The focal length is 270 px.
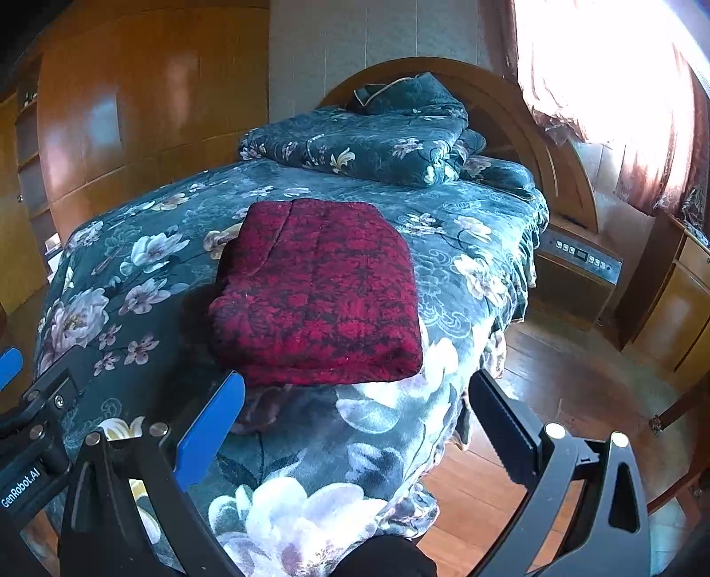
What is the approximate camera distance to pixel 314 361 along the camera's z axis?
0.208 metres

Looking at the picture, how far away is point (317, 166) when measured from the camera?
99.8 cm

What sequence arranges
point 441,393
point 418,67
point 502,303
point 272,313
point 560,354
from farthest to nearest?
1. point 418,67
2. point 560,354
3. point 502,303
4. point 441,393
5. point 272,313

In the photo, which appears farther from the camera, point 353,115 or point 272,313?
point 353,115

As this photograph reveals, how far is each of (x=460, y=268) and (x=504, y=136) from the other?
45.59 inches

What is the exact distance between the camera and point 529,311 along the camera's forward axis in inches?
42.96

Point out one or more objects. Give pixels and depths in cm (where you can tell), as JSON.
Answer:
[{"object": "red-and-black quilted garment", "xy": [317, 289], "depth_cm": 23.9}, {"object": "wooden floor", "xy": [555, 391], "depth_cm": 74.9}, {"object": "bright curtained window", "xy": [613, 89]}, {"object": "arched wooden headboard", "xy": [524, 116], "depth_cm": 94.2}, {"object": "dark pillow", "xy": [408, 96], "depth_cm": 103.9}, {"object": "folded floral quilt", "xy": [364, 142], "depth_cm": 85.7}]

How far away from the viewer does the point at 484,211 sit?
2.282ft

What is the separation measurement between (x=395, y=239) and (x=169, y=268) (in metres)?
0.431

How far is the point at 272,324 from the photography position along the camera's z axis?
200 mm

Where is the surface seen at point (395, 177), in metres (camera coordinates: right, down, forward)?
(0.135, -0.392, 0.829)

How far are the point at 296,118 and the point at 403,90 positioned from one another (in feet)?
2.281

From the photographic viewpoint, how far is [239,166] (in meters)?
1.111

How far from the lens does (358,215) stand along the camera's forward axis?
34.0 cm

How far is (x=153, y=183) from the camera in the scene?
1.568m

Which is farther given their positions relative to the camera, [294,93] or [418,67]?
[294,93]

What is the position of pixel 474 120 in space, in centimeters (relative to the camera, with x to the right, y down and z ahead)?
(64.2, -94.6, 113.4)

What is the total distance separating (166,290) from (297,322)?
0.328 meters
